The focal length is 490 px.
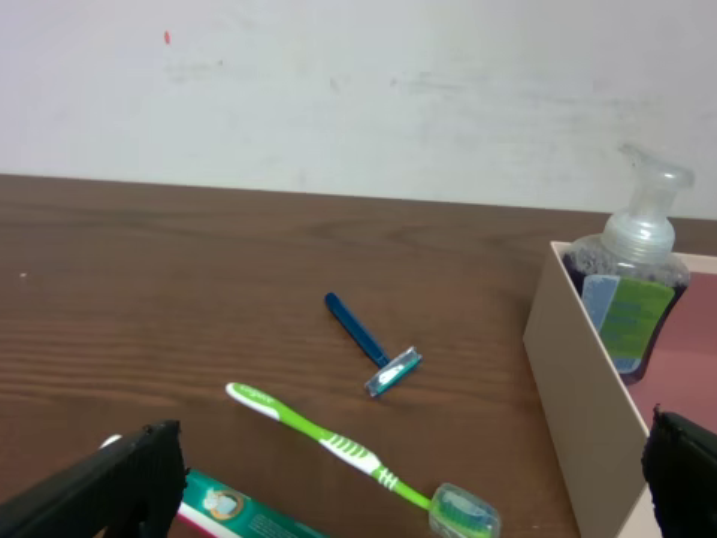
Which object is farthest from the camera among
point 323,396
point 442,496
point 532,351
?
point 532,351

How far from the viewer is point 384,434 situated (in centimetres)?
30.2

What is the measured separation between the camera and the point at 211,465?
0.917ft

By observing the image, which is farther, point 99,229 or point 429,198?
point 429,198

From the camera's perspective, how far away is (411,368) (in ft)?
1.100

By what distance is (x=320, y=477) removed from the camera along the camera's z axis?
0.902ft

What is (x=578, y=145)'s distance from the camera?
1.884 ft

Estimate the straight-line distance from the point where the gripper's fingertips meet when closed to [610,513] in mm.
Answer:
181

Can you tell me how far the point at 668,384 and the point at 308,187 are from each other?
17.44 inches

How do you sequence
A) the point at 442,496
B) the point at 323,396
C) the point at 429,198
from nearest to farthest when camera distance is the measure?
the point at 442,496 < the point at 323,396 < the point at 429,198

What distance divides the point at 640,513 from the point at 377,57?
48.5 cm

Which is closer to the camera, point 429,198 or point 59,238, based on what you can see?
point 59,238

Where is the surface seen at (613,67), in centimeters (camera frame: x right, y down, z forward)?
(29.1, -23.0, 52.6)

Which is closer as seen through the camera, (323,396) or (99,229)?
(323,396)

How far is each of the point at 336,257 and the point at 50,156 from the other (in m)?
0.378

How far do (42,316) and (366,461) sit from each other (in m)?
0.277

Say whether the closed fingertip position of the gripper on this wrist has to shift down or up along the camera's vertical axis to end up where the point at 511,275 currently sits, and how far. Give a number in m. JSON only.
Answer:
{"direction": "up", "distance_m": 0.027}

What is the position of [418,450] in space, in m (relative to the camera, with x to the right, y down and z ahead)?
(0.037, 0.110, 0.291)

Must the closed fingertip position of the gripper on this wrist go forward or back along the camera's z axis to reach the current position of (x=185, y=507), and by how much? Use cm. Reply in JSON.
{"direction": "forward", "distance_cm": 14.7}

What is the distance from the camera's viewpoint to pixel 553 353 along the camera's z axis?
0.312 meters

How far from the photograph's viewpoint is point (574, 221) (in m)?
0.593

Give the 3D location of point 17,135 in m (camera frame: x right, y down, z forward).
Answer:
(-0.386, -0.153, 0.589)

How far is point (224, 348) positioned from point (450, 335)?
17.3cm

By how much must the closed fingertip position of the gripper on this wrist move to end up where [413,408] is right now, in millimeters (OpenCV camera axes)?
(28, 59, 226)

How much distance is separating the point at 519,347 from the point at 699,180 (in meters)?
0.426

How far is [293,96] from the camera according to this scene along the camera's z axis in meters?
0.556

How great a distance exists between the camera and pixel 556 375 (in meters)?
0.302
